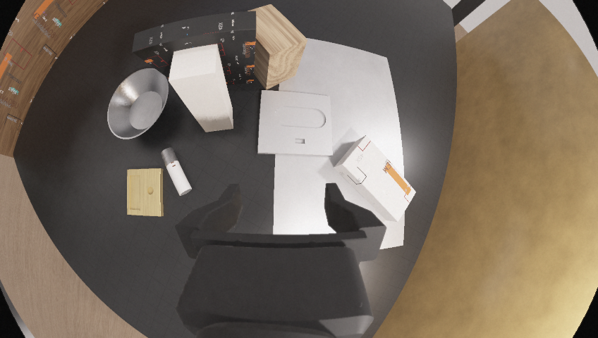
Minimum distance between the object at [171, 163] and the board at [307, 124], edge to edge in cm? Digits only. 11
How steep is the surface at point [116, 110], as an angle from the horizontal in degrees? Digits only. 55
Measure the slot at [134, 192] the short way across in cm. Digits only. 2
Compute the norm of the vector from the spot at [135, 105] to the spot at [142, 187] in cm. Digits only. 15
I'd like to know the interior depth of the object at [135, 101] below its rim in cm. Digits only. 3
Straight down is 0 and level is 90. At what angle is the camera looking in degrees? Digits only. 14
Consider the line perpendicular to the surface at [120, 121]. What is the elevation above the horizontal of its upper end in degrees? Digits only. 36
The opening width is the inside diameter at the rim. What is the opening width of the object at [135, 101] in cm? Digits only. 12
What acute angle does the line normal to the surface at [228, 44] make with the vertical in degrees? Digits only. 73
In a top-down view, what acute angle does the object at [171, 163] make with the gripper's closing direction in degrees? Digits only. 58
